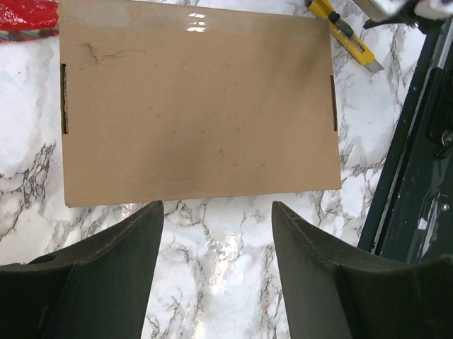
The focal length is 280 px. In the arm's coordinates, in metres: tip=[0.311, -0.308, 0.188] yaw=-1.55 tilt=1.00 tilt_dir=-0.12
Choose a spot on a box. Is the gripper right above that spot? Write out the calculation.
Box: pixel (189, 102)
Where the gripper would land: (190, 204)
Offset right in the picture ~ -0.009 m
Offset up in the picture ~ 0.093 m
Picture right, in the arm's axes = (cos(yaw), sin(yaw)) = (cos(-1.55), sin(-1.55)) = (0.021, -1.000)
Picture up, in the arm's axes = (-sin(yaw), cos(yaw)) = (1.000, 0.021)
Move = offset right * picture right + offset up * picture up = -0.009 * (0.021, -1.000) + 0.093 * (1.000, 0.021) = (0.093, 0.011) m
New position = tip + move = (0.311, -0.308) + (0.093, 0.011) = (0.404, -0.297) m
Length of the move = sqrt(0.093**2 + 0.011**2) = 0.094 m
Lined up (within 0.02 m)? 0.094 >= 0.02, so no
